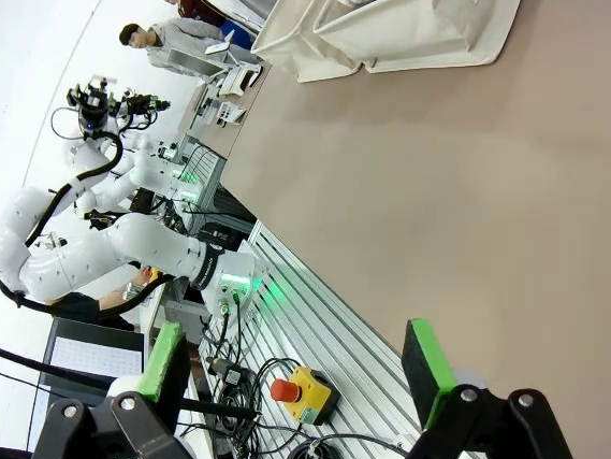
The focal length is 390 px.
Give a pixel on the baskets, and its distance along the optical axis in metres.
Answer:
(409, 23), 0.382 metres

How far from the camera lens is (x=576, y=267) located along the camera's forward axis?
242 mm

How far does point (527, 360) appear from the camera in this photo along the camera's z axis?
0.25 meters

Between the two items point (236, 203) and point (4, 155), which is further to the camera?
point (4, 155)

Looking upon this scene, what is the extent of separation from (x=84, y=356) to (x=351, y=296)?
3.336ft

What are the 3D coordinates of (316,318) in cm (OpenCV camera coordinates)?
(2.1, 17.4, 74.9)

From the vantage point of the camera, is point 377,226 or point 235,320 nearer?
point 377,226

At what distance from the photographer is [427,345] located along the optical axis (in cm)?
11.8

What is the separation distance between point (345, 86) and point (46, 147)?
5.04 m

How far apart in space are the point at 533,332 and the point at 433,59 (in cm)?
34.8

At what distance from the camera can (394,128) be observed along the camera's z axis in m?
0.50

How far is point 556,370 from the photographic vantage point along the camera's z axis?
22.8 centimetres

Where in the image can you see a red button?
(281, 390)

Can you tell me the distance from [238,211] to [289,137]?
4.493 feet

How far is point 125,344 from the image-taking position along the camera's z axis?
1196mm

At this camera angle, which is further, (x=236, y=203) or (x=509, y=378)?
(x=236, y=203)

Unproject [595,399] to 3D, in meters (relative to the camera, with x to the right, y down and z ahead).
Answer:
(0.196, 0.114, 0.193)

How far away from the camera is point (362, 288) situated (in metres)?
0.45

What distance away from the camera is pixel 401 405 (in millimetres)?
504
